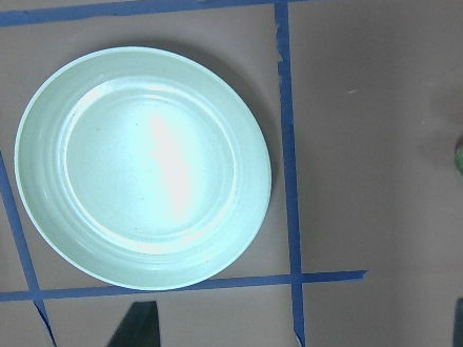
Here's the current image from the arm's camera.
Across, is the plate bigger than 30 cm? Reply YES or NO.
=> NO.
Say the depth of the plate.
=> 39.6 cm.
